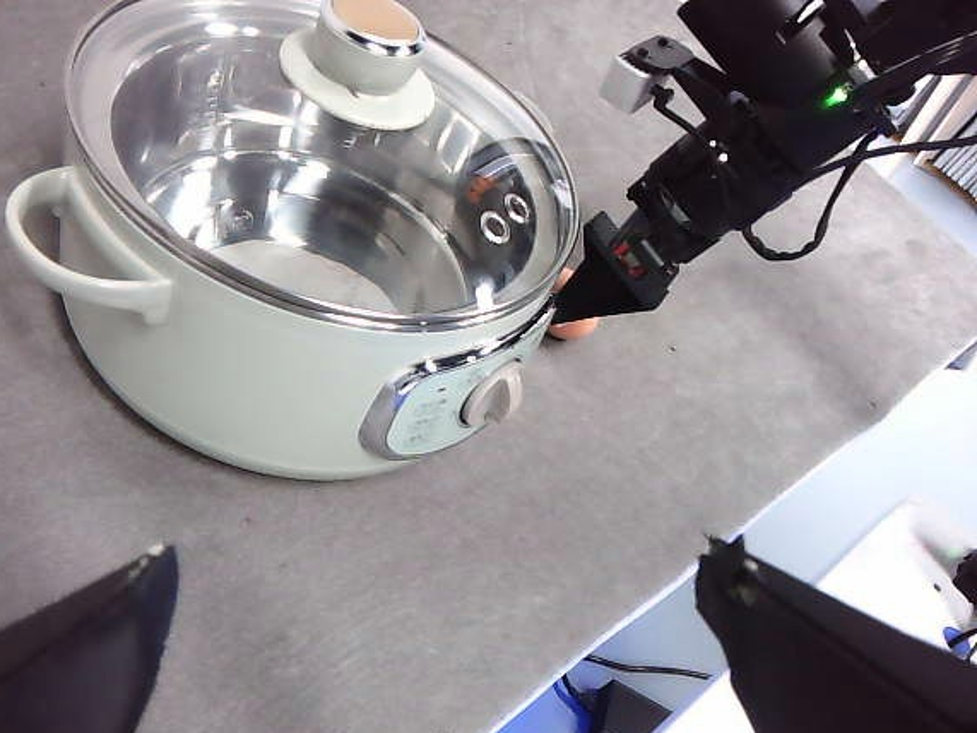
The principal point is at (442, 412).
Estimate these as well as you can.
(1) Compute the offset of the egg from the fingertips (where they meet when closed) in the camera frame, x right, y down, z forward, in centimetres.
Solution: [9.2, -8.4, 40.5]
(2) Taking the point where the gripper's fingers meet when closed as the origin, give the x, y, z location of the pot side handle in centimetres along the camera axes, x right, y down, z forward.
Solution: [-15.4, -11.4, 17.4]
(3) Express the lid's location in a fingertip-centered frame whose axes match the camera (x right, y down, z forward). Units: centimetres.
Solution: [-6.5, -17.1, 31.6]
